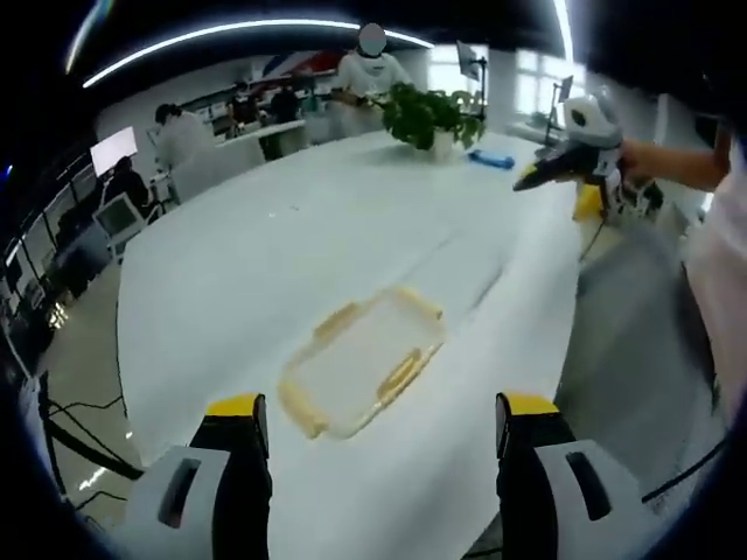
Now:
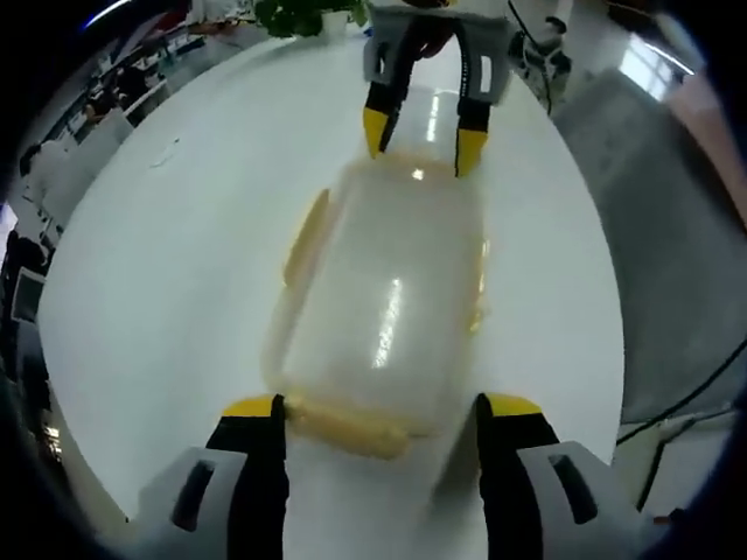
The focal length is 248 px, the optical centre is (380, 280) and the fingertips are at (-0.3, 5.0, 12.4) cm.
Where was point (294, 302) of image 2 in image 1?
[312, 348]
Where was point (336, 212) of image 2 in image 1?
[361, 313]
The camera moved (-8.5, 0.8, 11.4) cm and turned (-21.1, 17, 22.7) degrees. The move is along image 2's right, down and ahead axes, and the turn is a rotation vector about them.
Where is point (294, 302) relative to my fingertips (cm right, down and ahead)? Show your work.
Same point in image 1: (312, 348)
Lens distortion: small
Corrected for the turn = (312, 348) rotated by (21.1, -17, -22.7) degrees = (248, 297)
Disparity in x = 248 - 294 = -46 px
Pixels from centre = 248 - 380 = -132 px
Depth = (focal length × move right - pixels from centre × move ahead) / disparity = (248 × (-8.5) - (-132) × 11.4) / (-46) = (-2108 - (-1504.8)) / (-46) = -603.2 / (-46) = 13.1 cm
Right of the camera ≈ -4.7 cm
Down from the camera ≈ 1.3 cm
Offset = (right, down, depth) - fingertips = (-4.7, 1.3, 13.1) - (-0.3, 5.0, 12.4) = (-4.4, -3.7, 0.7) cm
Would closing now pinch that exact spot? no
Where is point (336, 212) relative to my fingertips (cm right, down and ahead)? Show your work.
Same point in image 1: (361, 313)
Lens distortion: small
Corrected for the turn = (361, 313) rotated by (21.1, -17, -22.7) degrees = (280, 242)
Disparity in x = 280 - 336 = -56 px
Pixels from centre = 280 - 380 = -100 px
Depth = (focal length × move right - pixels from centre × move ahead) / disparity = (248 × (-8.5) - (-100) × 11.4) / (-56) = (-2108 - (-1140)) / (-56) = -968 / (-56) = 17.3 cm
Right of the camera ≈ -3.2 cm
Down from the camera ≈ -4.9 cm
Offset = (right, down, depth) - fingertips = (-3.2, -4.9, 17.3) - (-0.3, 5.0, 12.4) = (-2.9, -9.9, 4.9) cm
Would closing now pinch that exact spot? no
